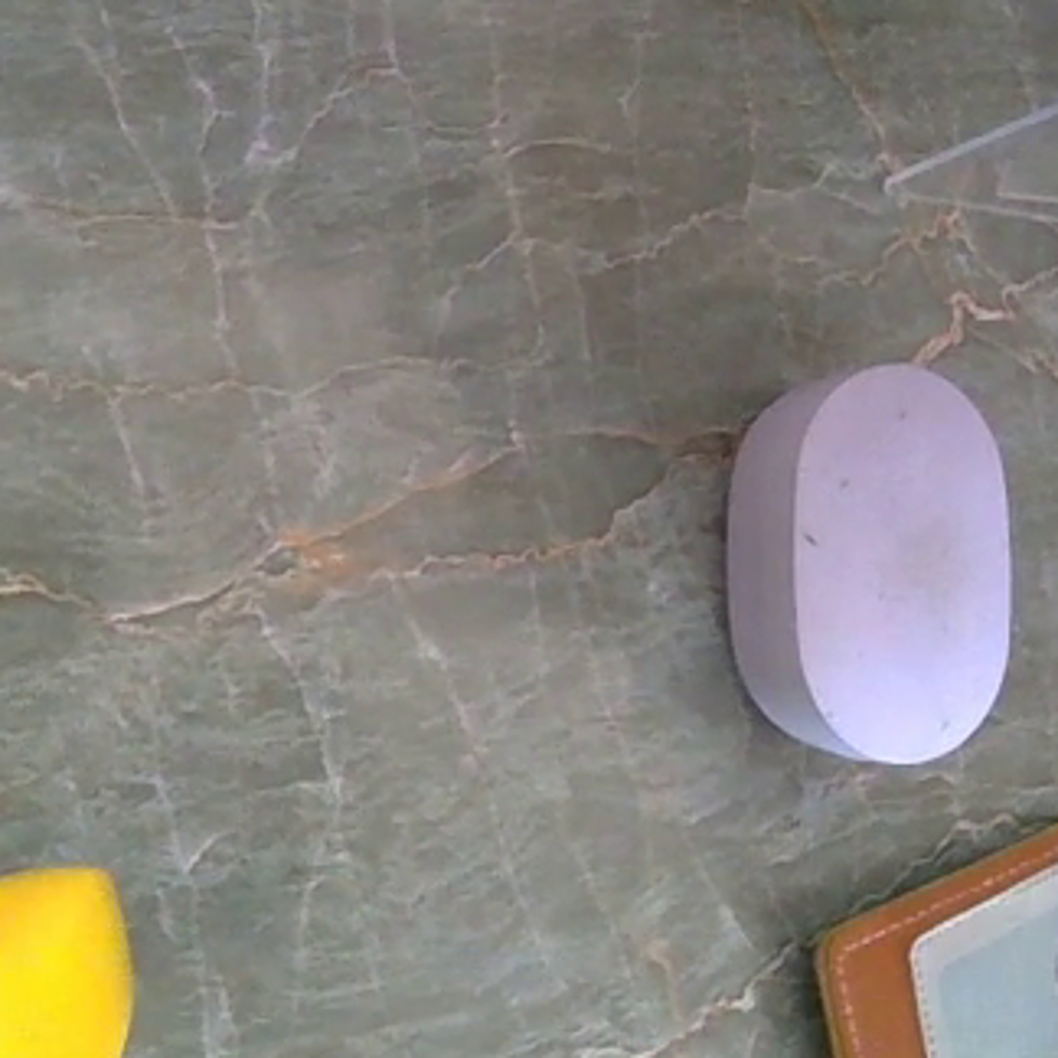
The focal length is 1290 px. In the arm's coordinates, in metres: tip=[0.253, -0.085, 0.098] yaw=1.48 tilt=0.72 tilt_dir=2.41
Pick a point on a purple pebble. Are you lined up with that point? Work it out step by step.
Purple pebble: pixel (870, 560)
Where the gripper would land if it went straight down: (293, 775)
Error right in the image ≈ 0.077 m
Error up in the image ≈ 0.028 m
Image right, in the arm's axes = (cos(yaw), sin(yaw)) = (cos(1.48), sin(1.48)) = (0.091, 0.996)
Image up, in the arm's axes = (-sin(yaw), cos(yaw)) = (-0.996, 0.091)
Move = error right · image right + error up · image up = 0.077 · (0.091, 0.996) + 0.028 · (-0.996, 0.091) = (-0.021, 0.079) m
Target = tip + move = (0.253, -0.085) + (-0.021, 0.079) = (0.232, -0.006) m
Length of the move = √((-0.021)² + 0.079²) = 0.082 m
Lined up (within 0.02 m)? 0.082 ≥ 0.02, so no
